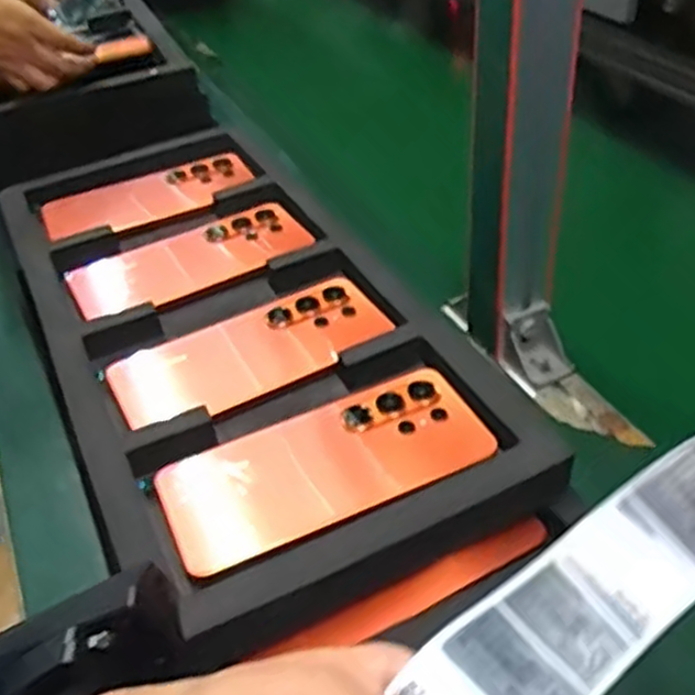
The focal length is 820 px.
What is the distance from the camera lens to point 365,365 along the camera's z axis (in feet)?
1.573

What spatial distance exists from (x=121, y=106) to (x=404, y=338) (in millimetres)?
444

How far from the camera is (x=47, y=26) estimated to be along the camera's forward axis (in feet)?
2.409

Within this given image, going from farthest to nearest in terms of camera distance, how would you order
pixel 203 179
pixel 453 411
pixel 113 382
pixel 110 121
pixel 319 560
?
1. pixel 110 121
2. pixel 203 179
3. pixel 113 382
4. pixel 453 411
5. pixel 319 560

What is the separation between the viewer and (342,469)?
0.429 metres

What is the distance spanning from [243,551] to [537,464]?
14.9 cm

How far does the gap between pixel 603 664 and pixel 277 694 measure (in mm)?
115

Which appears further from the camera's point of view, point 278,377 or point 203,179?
point 203,179

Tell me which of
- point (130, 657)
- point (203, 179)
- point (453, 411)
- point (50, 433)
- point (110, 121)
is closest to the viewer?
point (130, 657)

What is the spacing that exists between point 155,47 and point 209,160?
17.1 centimetres

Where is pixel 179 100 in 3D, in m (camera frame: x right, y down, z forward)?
(-0.162, -0.238, 0.794)

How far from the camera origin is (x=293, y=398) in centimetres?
47.8

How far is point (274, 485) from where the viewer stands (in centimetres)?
42.5

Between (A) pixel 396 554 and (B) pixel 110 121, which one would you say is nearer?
(A) pixel 396 554

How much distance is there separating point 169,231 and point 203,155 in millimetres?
110

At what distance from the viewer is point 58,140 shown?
0.764m

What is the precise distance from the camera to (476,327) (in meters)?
0.617

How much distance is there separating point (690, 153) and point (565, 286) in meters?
0.339

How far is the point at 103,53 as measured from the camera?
0.779 m

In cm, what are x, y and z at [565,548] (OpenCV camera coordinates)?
(8.1, 7.4, 30.4)

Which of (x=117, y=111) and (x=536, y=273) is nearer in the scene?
(x=536, y=273)

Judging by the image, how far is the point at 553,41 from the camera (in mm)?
476

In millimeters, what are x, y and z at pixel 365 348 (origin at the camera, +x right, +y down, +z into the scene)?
(11, 0, 483)
